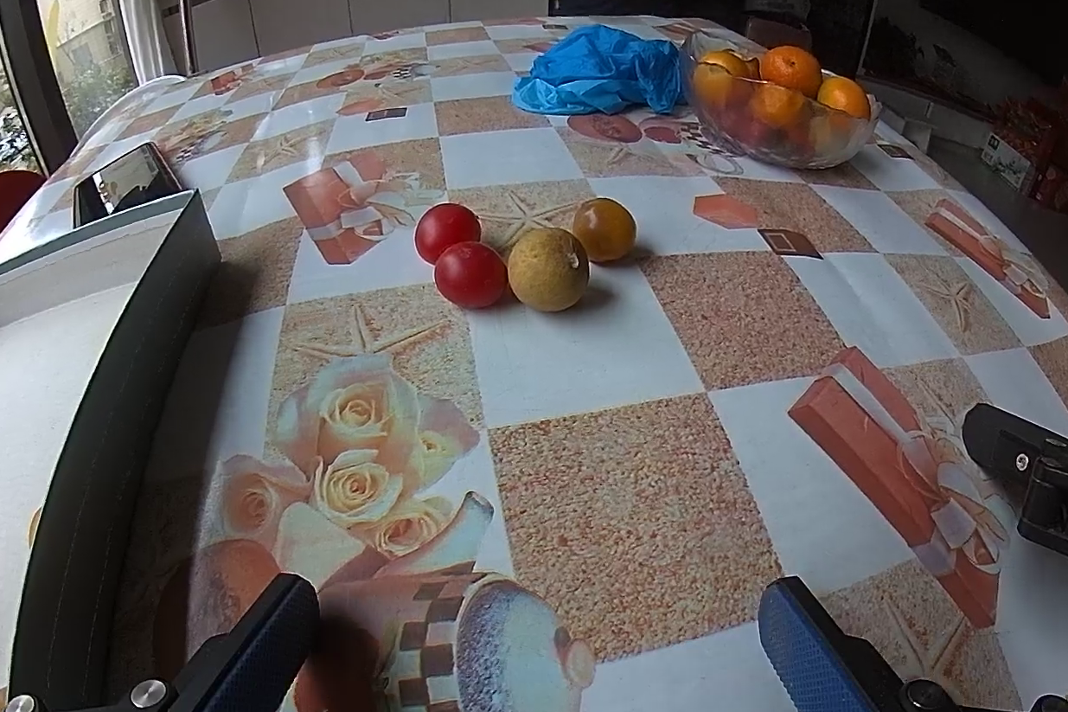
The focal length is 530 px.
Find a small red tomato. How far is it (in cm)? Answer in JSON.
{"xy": [469, 275], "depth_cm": 15.9}
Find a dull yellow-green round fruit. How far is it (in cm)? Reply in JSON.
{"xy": [550, 272], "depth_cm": 15.3}
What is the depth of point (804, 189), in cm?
24.1
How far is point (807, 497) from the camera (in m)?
0.131
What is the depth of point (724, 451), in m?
0.139
